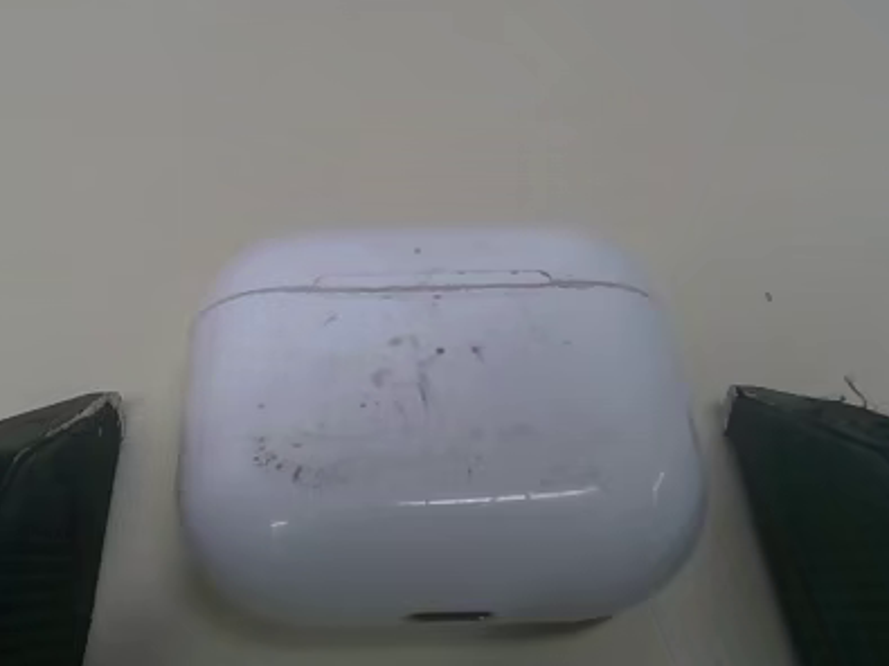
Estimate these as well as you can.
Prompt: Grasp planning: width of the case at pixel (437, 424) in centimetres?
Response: Approximately 5.0 centimeters

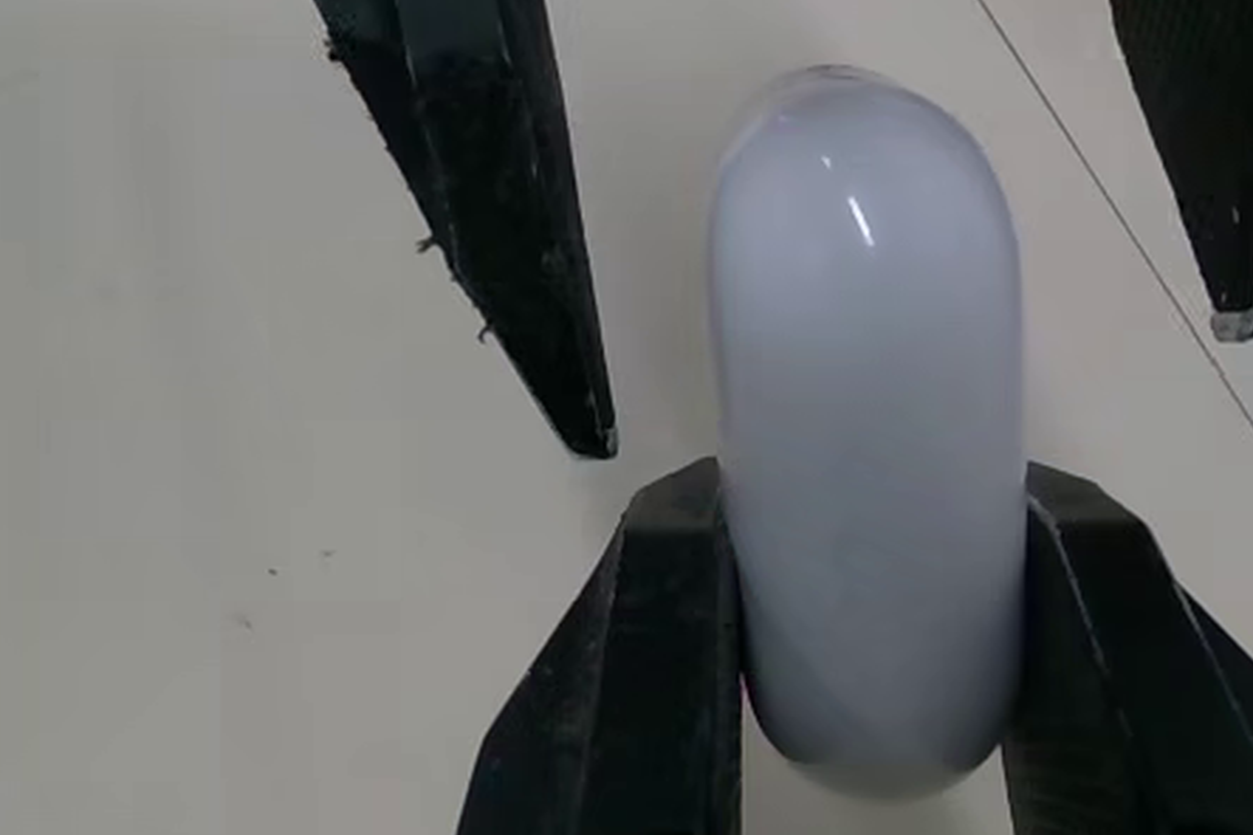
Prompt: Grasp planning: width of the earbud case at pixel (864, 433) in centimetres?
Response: Approximately 2.1 centimeters

